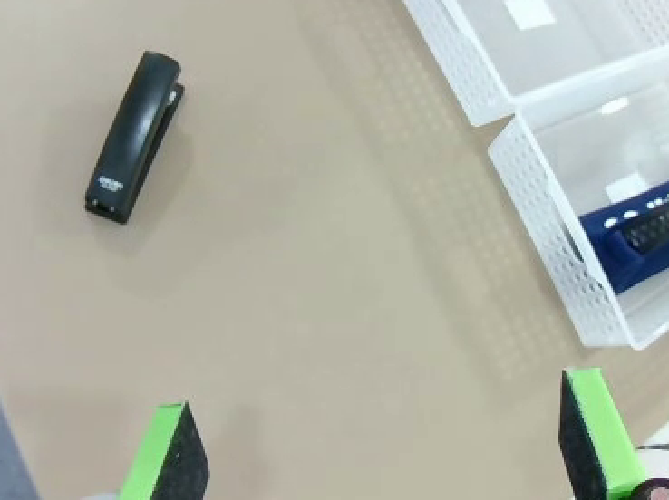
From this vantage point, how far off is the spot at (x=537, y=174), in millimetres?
Along the camera's viewing axis, the spot at (x=537, y=174) is 497 millimetres out.
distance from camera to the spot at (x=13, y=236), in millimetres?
In camera coordinates, the spot at (x=13, y=236) has a depth of 436 millimetres.
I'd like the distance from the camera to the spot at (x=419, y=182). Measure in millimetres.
The camera is separated from the spot at (x=419, y=182) by 535 millimetres.
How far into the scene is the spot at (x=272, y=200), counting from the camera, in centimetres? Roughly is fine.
The distance from the camera to the spot at (x=272, y=200) is 50 centimetres.
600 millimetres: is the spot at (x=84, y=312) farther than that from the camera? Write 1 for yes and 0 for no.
0
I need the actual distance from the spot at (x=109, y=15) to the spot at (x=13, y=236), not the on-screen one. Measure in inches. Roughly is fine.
Taking depth into account, the spot at (x=109, y=15) and the spot at (x=13, y=236) are 8 inches apart.
